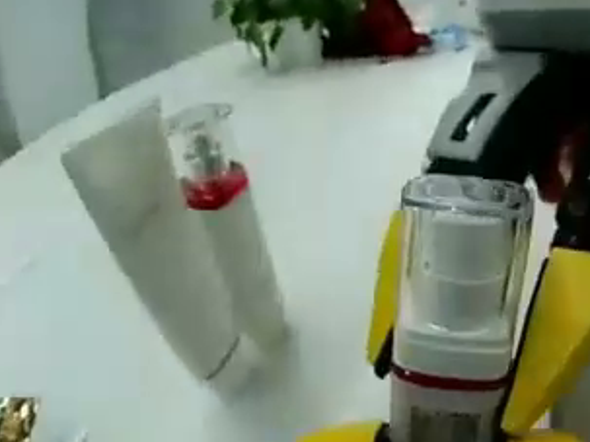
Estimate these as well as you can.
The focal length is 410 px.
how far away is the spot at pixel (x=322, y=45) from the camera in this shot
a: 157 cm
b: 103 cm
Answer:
b
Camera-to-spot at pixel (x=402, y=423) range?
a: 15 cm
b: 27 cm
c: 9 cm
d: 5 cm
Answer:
c
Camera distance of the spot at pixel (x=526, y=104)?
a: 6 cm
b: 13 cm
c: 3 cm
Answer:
b
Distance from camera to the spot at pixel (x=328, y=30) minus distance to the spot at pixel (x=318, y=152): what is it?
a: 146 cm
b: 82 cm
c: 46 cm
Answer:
c
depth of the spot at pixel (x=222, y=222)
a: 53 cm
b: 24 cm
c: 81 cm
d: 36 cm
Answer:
b
